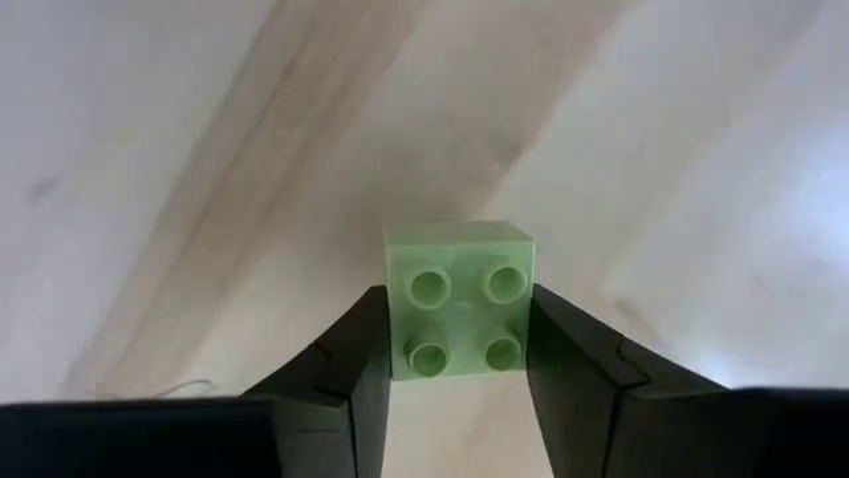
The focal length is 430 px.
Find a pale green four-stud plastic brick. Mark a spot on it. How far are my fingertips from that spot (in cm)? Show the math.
Where the fingertips would meet: pixel (464, 311), depth ~ 10.9 cm
Pale green four-stud plastic brick: pixel (458, 263), depth ~ 9.2 cm
Ahead = object depth - fingertip depth = 9.2 - 10.9 = -1.7 cm
Right of the fingertips ~ -0.3 cm
Down from the fingertips ~ -1.3 cm
Total distance = sqrt(ahead**2 + right**2 + down**2) = sqrt((-1.7)**2 + (-0.3)**2 + (-1.3)**2) = 2.2 cm
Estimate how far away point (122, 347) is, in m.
0.121
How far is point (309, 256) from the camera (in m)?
0.121
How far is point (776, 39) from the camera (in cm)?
12.3
